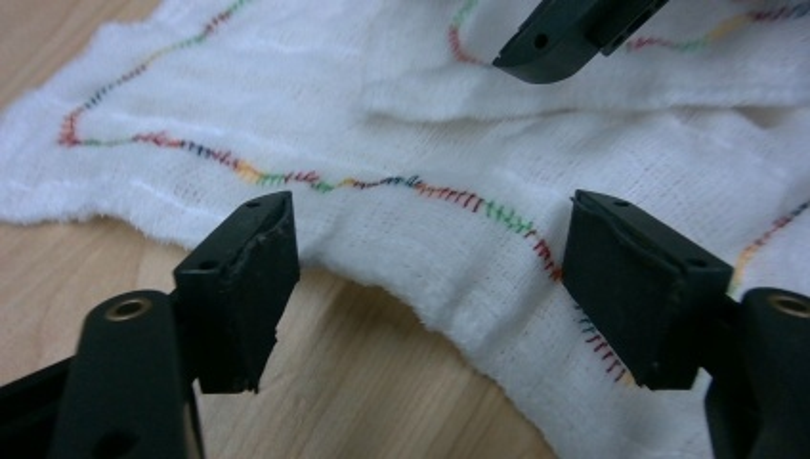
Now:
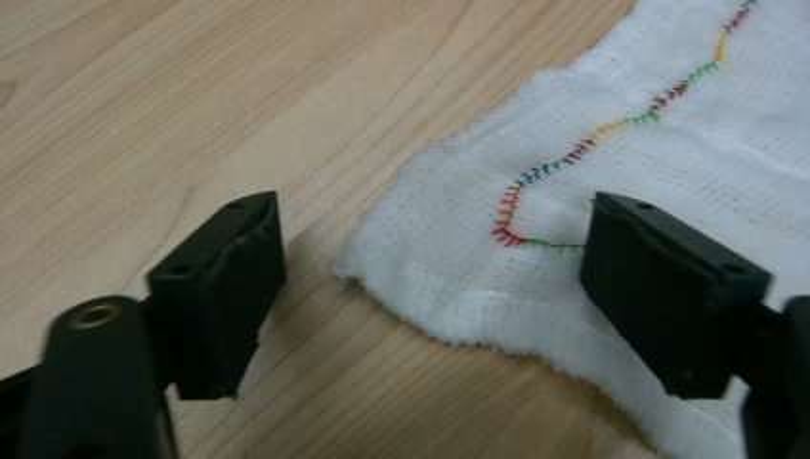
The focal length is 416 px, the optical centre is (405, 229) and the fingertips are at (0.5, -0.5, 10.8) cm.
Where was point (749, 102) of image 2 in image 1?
[276, 11]
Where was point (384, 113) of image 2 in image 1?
out of view
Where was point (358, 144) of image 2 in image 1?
out of view
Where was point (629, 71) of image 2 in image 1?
[189, 12]
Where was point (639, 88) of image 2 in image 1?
[193, 23]
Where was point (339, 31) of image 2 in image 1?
out of view
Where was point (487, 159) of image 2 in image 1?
[58, 93]
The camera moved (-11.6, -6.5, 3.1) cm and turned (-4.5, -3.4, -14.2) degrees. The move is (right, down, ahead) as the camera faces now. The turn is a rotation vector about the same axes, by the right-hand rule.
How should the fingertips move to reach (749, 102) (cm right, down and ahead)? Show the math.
In image 1: (276, 11)
Lens distortion: small
Corrected for the turn = (276, 11) rotated by (4.5, 3.4, 14.2) degrees = (360, -52)
Parallax in x = 360 - 749 = -389 px
Pixels from centre = 360 - 405 = -45 px
Depth = (focal length * move right - pixels from centre * move ahead) / parallax = (416 * (-11.6) - (-45) * 3.1) / (-389) = (-4825.6 - (-139.5)) / (-389) = -4686.1 / (-389) = 12.0 cm
Right of the camera = (x - centre x) * depth / focal length = (749 - 405) * 12.0 / 416 = 9.9 cm
Down from the camera = (y - centre y) * depth / focal length = (102 - 229) * 12.0 / 416 = -3.7 cm
From the fingertips = (right, down, depth) - fingertips = (9.9, -3.7, 12.0) - (0.5, -0.5, 10.8) = (9.4, -3.2, 1.2) cm
Would the fingertips close on that exact spot? no
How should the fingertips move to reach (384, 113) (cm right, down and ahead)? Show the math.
In image 1: out of view, so can't triangulate
Depth: about 11.7 cm
Right of the camera = (x - centre x) * depth / focal length = (384 - 405) * 11.7 / 416 = -0.6 cm
Down from the camera = (y - centre y) * depth / focal length = (113 - 229) * 11.7 / 416 = -3.3 cm
From the fingertips = (right, down, depth) - fingertips = (-0.6, -3.3, 11.7) - (0.5, -0.5, 10.8) = (-1.1, -2.8, 0.9) cm
Would the fingertips close on that exact spot? no
